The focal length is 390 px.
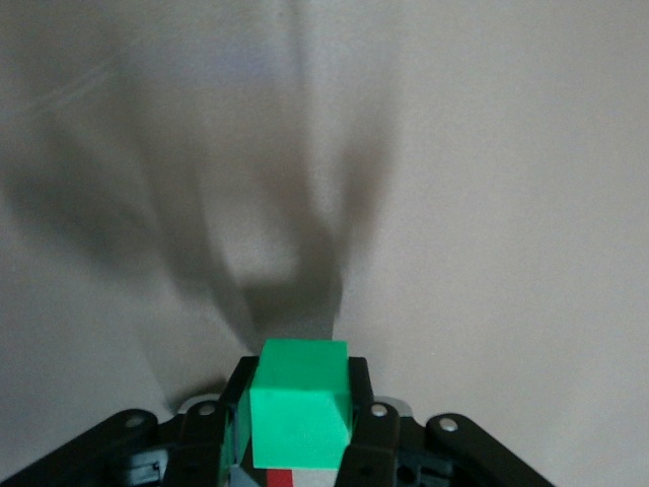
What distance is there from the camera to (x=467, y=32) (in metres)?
0.13

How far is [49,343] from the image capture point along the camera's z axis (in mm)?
168

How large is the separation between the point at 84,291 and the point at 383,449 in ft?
0.44

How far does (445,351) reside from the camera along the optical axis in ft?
0.65

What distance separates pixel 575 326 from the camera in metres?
0.20

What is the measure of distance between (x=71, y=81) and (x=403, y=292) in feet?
0.48

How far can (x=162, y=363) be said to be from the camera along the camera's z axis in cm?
18.1

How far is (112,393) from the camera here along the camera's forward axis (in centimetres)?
18.4

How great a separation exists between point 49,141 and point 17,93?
0.01 meters

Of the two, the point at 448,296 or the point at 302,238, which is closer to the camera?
the point at 302,238

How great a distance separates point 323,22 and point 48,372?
18.4 centimetres

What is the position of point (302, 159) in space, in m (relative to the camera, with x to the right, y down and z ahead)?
(-0.009, -0.032, 0.144)

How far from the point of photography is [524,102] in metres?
0.14

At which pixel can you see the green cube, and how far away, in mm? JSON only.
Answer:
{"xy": [301, 404], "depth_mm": 125}

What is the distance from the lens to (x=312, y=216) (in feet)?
0.51

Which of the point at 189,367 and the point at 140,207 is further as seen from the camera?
the point at 189,367

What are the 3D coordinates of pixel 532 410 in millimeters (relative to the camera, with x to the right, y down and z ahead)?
(121, 96, 230)

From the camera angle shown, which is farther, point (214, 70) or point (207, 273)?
point (207, 273)
